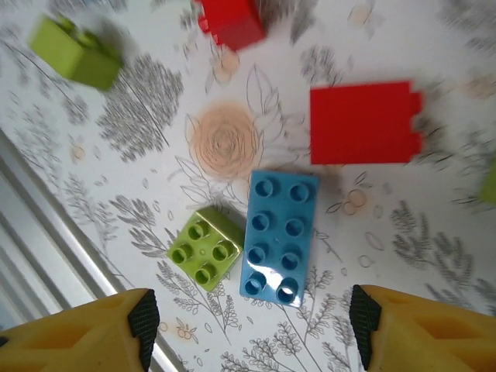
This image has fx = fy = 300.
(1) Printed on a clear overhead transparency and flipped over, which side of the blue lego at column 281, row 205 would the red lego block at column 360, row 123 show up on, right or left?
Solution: left
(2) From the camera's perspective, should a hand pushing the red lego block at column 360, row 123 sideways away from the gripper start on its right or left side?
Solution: left
